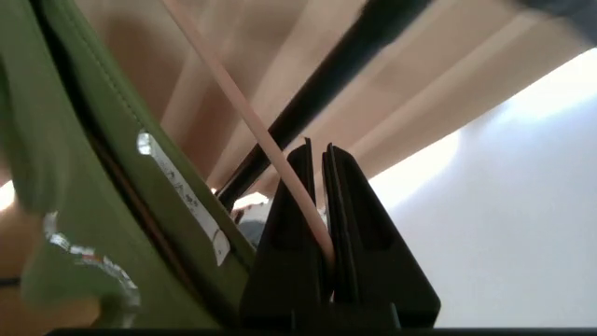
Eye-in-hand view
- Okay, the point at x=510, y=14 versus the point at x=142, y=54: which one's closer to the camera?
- The point at x=142, y=54 is closer.
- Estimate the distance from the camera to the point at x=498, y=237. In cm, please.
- I'd say 75.8cm.
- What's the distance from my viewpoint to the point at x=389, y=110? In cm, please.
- Somewhere near 83.9cm.
